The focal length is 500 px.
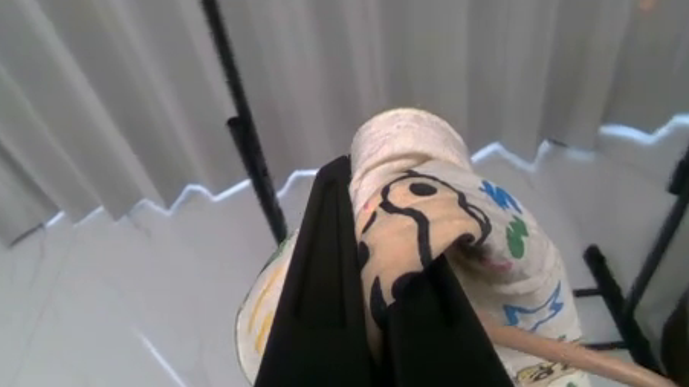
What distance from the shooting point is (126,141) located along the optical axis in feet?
4.73

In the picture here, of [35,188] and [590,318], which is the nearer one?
[590,318]

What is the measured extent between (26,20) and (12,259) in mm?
819

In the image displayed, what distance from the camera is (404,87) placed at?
1.39 metres

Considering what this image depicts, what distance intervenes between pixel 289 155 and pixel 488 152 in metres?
0.63

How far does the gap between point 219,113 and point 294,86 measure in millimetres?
247

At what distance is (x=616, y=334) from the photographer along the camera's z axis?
1.19 metres

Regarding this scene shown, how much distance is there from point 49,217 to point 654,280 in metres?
1.82

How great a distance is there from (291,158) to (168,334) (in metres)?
0.64

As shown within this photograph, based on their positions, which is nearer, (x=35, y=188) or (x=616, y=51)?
(x=616, y=51)

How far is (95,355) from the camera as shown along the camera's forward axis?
131.0 cm

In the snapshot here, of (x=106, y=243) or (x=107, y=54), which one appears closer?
(x=107, y=54)

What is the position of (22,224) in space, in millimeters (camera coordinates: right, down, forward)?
(-1091, 104, 1603)

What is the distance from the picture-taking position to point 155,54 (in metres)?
1.27

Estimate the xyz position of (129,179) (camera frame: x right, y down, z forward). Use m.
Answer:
(-0.705, -0.044, 1.579)

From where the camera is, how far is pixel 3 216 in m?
1.56

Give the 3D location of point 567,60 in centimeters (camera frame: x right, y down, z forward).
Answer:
(59.2, -35.4, 134.9)

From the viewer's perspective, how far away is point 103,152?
148.5 centimetres

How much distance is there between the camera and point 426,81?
1392 millimetres

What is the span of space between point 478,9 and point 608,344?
0.84 m

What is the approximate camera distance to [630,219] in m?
1.40
